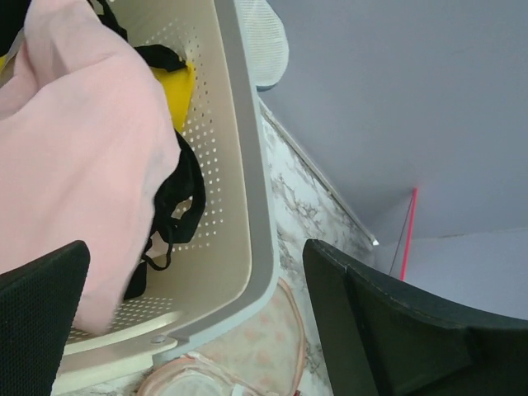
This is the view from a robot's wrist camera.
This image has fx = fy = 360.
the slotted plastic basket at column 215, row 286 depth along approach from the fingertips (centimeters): 6.8
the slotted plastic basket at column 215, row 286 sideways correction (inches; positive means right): 0.4
